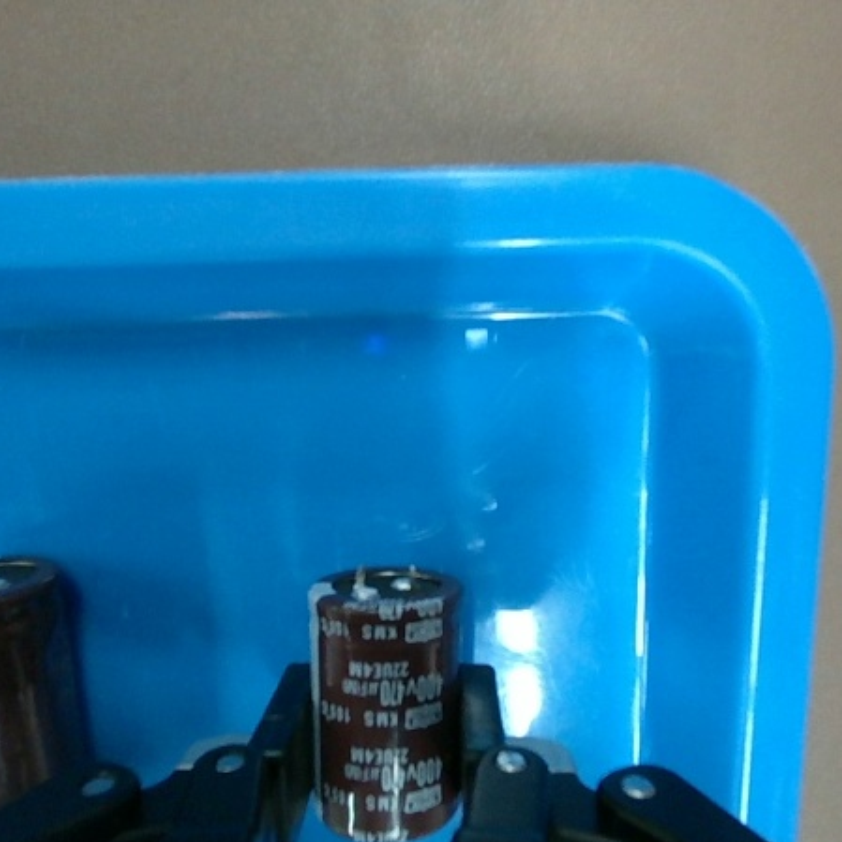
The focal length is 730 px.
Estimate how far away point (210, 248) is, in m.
0.12
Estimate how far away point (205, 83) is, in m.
0.15
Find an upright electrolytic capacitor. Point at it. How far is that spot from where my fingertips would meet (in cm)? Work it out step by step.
Where the fingertips would meet: pixel (387, 732), depth ≈ 16.4 cm
Upright electrolytic capacitor: pixel (385, 704), depth ≈ 12.8 cm
Forward = object depth − fingertip depth = 12.8 − 16.4 = -3.6 cm
Right of the fingertips ≈ 0.2 cm
Down from the fingertips ≈ -1.9 cm
Straight-line distance = √(forward² + right² + down²) = √((-3.6)² + 0.2² + (-1.9)²) = 4.1 cm
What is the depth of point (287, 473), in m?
0.16
